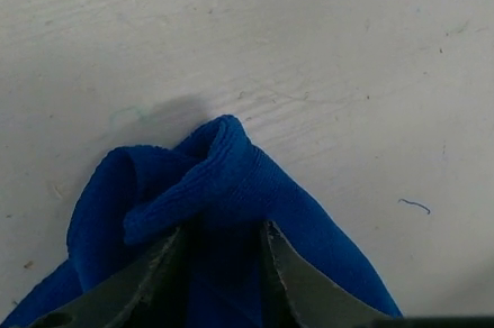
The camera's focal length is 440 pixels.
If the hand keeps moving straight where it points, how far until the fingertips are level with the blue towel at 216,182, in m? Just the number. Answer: 0.012
